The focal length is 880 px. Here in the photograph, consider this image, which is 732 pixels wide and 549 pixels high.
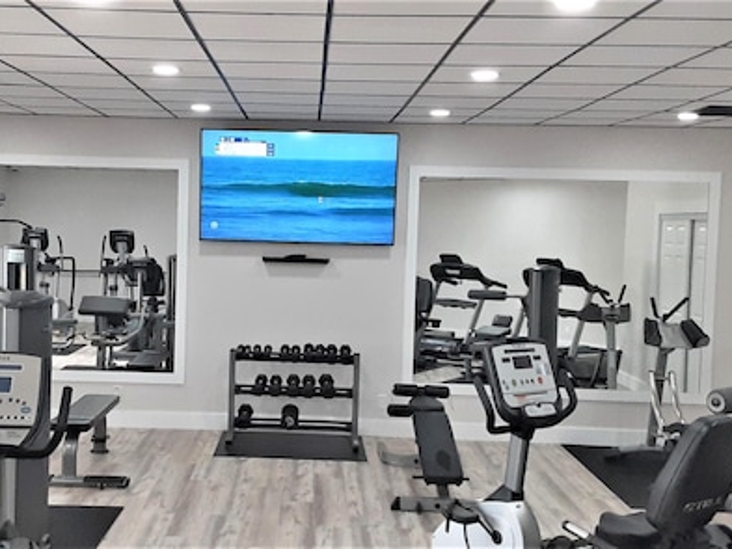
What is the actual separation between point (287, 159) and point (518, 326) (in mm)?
2551

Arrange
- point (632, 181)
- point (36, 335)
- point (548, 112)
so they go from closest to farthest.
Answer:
point (36, 335), point (548, 112), point (632, 181)

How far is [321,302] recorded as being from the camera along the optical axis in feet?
20.9

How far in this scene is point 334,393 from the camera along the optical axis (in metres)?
6.03

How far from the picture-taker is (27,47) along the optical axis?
12.2 ft

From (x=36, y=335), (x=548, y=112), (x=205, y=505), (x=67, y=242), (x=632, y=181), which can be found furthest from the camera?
(x=67, y=242)

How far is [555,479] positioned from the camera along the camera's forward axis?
5526 mm

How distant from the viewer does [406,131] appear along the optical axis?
249 inches

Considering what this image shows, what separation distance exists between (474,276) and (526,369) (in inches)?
139

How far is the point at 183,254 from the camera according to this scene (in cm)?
627

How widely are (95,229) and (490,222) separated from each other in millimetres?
3890

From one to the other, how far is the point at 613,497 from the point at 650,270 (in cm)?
275

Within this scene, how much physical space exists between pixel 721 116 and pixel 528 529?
322 centimetres

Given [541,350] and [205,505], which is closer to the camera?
[541,350]

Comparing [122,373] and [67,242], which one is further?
[67,242]

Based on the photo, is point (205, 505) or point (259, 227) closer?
point (205, 505)

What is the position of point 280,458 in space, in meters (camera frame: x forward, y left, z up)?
(5.63, 0.55, -1.18)

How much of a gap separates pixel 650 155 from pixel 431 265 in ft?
5.90

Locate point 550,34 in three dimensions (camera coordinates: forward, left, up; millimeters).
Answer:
(3398, -686, 901)

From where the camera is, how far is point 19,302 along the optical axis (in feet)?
10.8

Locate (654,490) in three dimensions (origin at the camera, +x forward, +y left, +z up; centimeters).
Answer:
(304, -95, -72)

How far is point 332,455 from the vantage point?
580 centimetres

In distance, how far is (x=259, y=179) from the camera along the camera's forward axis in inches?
246
